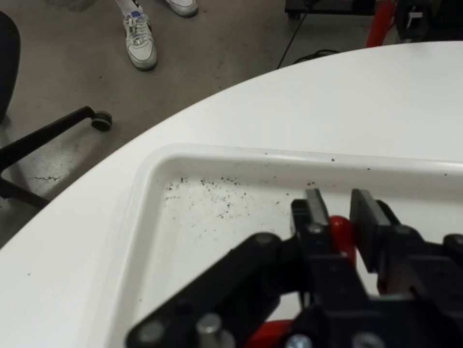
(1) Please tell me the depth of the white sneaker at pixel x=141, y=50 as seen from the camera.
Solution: I'd say 1.282 m.
